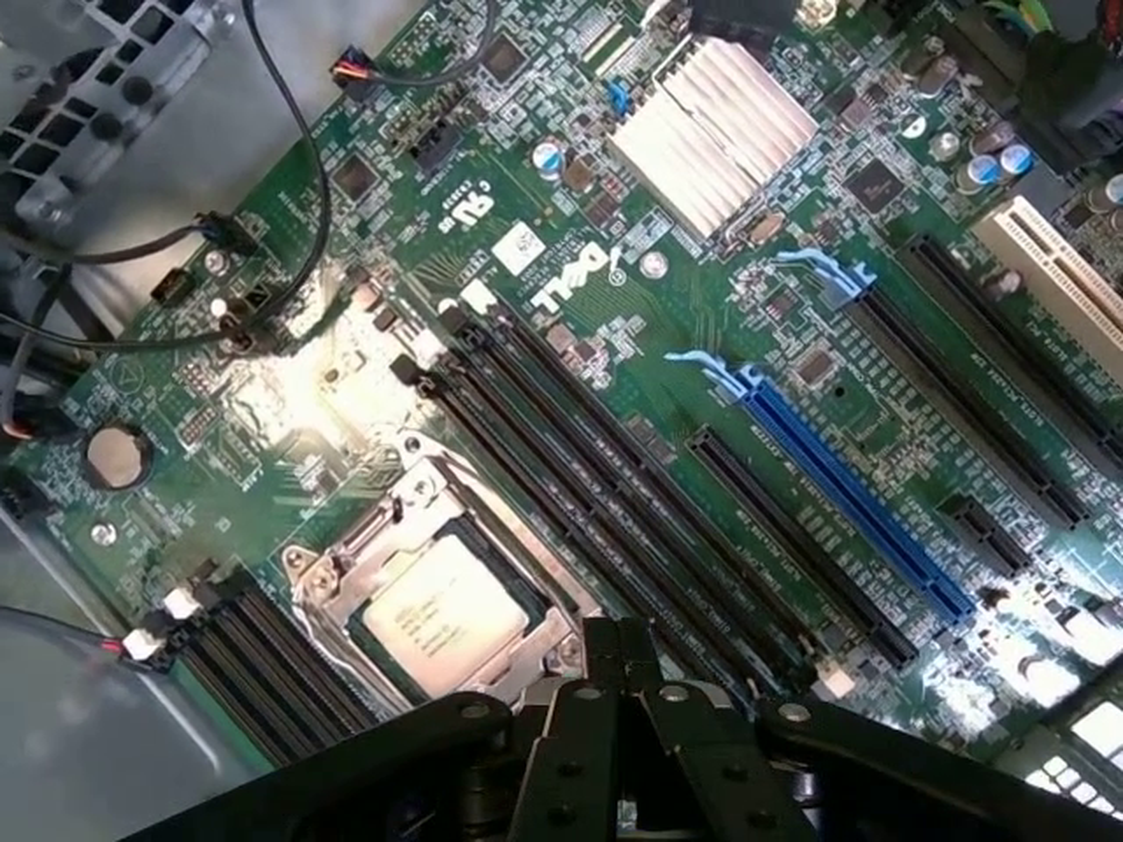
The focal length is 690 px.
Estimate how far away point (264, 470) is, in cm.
22.4
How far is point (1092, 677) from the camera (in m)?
0.199
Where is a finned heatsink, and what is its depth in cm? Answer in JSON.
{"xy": [720, 127], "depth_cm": 19.1}
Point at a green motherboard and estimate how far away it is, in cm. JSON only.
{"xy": [274, 439], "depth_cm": 22.3}
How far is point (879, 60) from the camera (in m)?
0.194
